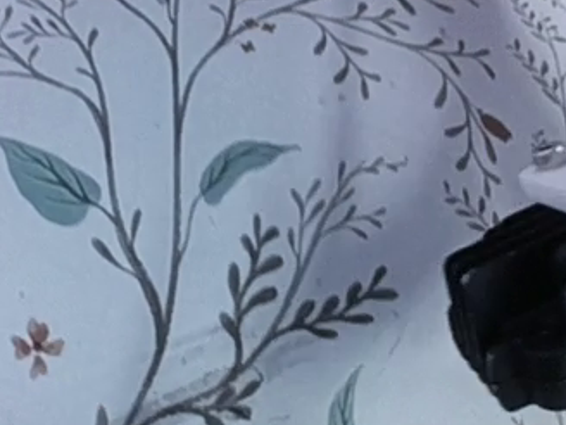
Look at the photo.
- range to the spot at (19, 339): 11 cm
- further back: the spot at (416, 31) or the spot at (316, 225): the spot at (416, 31)
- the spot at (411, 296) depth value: 13 cm
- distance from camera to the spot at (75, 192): 13 cm
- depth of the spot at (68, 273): 12 cm
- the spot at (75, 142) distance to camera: 13 cm
